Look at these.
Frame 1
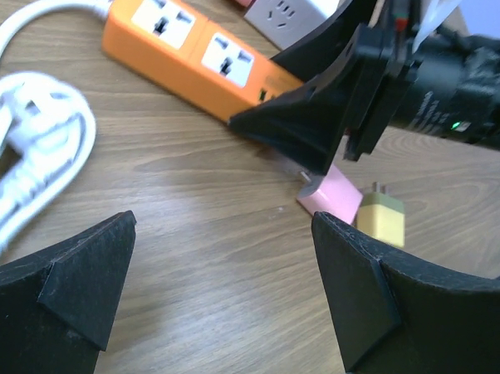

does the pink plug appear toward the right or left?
right
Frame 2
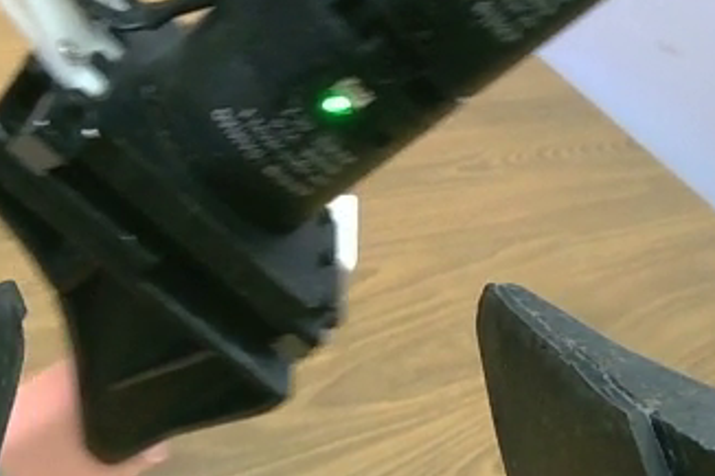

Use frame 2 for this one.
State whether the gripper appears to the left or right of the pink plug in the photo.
right
